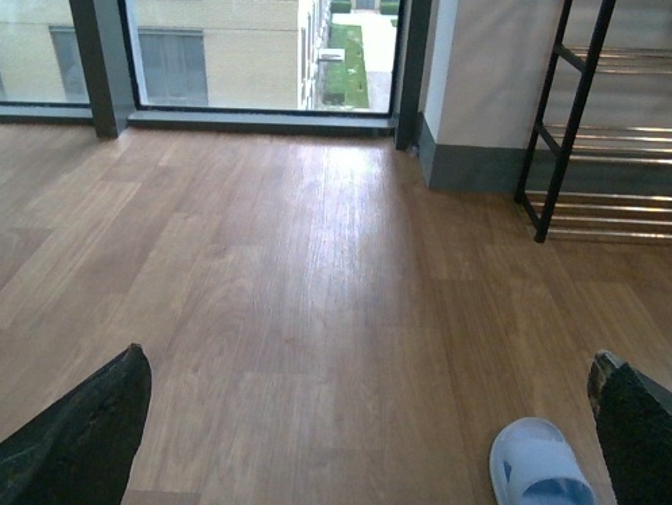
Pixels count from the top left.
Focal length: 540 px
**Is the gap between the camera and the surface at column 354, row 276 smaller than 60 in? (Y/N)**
Y

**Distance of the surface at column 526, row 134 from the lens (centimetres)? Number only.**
122.9

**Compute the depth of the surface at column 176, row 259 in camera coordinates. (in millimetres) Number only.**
1018

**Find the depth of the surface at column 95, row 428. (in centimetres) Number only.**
7.8

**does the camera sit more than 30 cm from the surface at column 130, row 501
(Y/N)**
Y

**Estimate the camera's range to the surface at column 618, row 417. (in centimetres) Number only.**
9.1

